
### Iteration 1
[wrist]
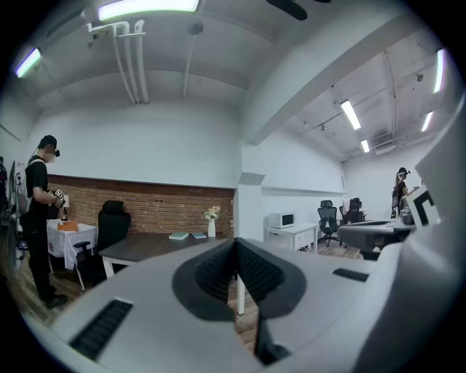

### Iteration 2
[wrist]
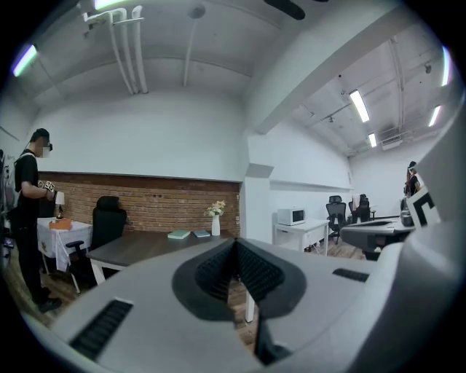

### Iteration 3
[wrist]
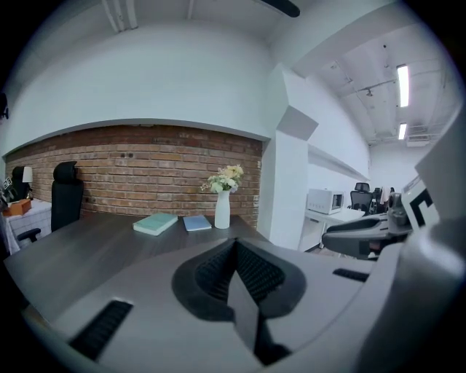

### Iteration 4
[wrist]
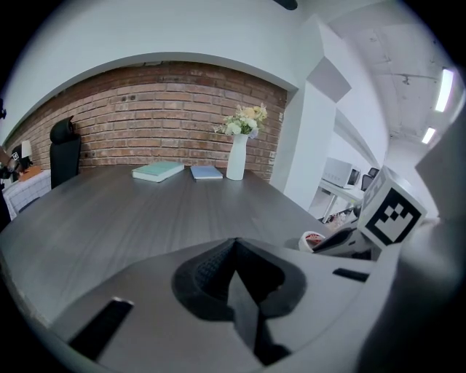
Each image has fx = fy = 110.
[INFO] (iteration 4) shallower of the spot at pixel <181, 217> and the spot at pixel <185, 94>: The spot at pixel <181, 217>.
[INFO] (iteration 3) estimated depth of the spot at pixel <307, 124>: 2.4 feet.
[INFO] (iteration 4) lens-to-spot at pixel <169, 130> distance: 1.8 feet.
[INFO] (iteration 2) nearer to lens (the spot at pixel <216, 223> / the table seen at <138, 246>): The table seen at <138, 246>.
